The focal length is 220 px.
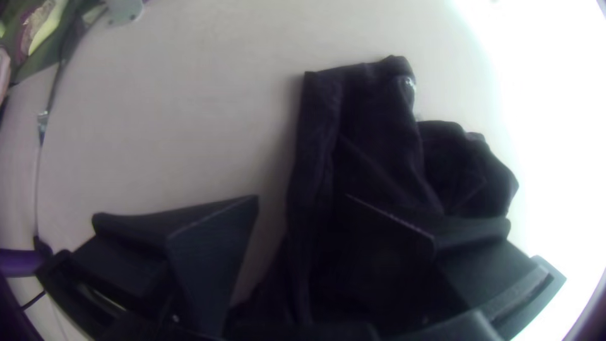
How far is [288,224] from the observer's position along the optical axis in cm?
12.9

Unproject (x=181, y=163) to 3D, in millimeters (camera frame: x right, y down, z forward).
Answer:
(-91, 14, 143)

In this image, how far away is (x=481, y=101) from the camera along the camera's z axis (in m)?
0.252

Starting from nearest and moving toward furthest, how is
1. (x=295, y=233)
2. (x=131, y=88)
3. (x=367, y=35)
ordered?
(x=295, y=233) < (x=131, y=88) < (x=367, y=35)

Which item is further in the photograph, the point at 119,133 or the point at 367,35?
the point at 367,35

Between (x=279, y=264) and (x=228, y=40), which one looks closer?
(x=279, y=264)

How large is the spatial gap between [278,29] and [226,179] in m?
0.155

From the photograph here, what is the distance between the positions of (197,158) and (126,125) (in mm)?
78

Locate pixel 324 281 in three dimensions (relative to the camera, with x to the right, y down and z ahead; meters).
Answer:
(0.013, 0.087, 0.117)

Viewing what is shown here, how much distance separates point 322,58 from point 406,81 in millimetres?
86

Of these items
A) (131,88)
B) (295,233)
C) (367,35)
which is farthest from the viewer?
(367,35)

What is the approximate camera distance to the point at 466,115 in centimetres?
22.9

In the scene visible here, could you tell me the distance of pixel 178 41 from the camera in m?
0.172

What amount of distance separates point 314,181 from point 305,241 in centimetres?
3.7

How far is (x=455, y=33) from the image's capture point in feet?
0.987

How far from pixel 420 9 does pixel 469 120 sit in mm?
217

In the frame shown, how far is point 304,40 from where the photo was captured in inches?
7.90

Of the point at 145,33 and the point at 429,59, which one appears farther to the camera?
the point at 429,59

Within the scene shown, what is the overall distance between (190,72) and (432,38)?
333 millimetres

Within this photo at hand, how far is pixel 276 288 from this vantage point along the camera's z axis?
113 millimetres

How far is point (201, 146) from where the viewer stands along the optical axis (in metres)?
0.150

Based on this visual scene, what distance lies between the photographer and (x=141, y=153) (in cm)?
13.7

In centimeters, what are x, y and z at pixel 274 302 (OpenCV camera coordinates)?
(-1.8, 9.8, 10.9)
